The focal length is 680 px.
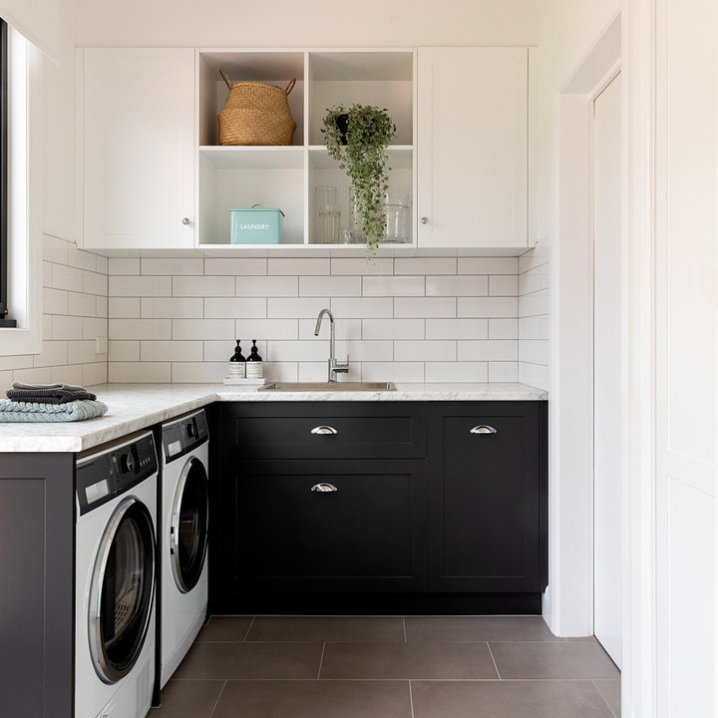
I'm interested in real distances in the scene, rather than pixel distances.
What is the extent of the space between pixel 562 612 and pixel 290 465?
4.05 feet

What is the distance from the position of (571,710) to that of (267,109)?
104 inches

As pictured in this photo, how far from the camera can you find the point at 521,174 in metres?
3.00

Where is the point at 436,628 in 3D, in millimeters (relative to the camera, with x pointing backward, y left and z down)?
(-2734, -311, 1085)

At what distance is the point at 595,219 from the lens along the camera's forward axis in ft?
8.68

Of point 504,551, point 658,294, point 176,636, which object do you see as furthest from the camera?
point 504,551

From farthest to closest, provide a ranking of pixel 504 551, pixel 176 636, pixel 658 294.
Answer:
1. pixel 504 551
2. pixel 176 636
3. pixel 658 294

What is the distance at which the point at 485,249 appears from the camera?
3.12 meters

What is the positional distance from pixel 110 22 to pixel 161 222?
906 millimetres

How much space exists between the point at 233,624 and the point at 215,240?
1.75 metres

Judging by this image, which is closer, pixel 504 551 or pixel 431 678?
pixel 431 678

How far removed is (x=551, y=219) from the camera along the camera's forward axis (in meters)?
2.74

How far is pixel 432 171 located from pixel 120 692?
2301 millimetres

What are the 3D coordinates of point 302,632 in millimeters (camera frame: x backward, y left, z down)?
(-2682, 222, 1079)

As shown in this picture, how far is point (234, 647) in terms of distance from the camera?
100 inches

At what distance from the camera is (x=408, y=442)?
2.80 metres

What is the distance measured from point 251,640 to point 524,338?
5.93 ft

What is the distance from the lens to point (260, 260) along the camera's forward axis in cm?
340

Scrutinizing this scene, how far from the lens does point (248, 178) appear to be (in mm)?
3402

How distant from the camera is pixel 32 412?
1.81 metres

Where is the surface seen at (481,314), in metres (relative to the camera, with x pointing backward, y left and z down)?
(-3.39, -0.61, -0.22)

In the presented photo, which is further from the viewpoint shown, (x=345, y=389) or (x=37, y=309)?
(x=345, y=389)

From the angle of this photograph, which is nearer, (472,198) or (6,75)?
(6,75)
